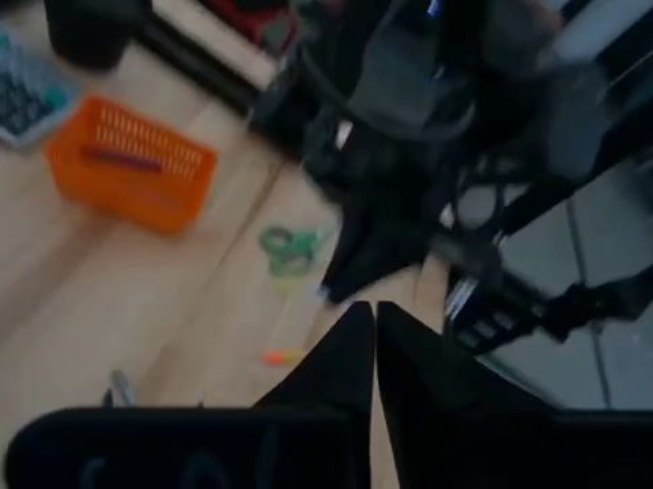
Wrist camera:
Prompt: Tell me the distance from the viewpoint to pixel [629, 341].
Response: 2843 millimetres

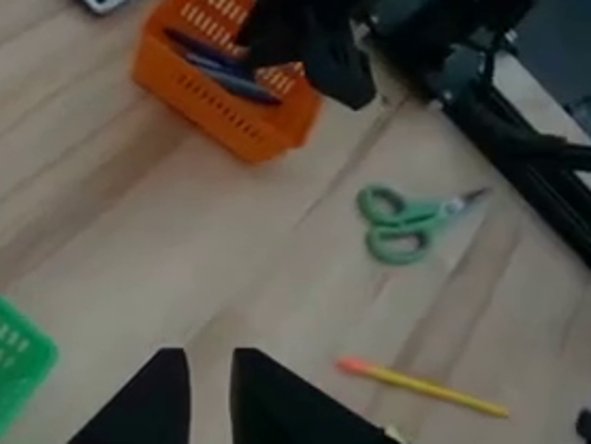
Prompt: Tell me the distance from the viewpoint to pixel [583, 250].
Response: 807 millimetres

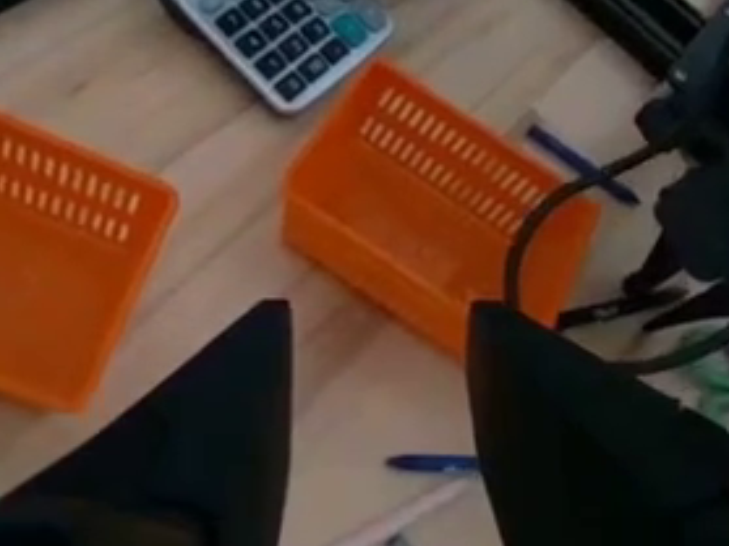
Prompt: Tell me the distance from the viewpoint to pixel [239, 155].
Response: 472 millimetres

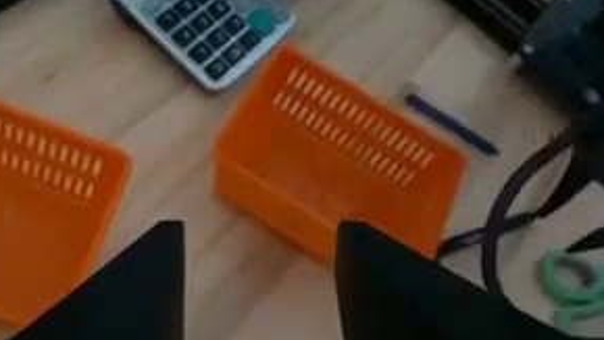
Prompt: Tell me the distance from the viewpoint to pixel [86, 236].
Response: 405 millimetres

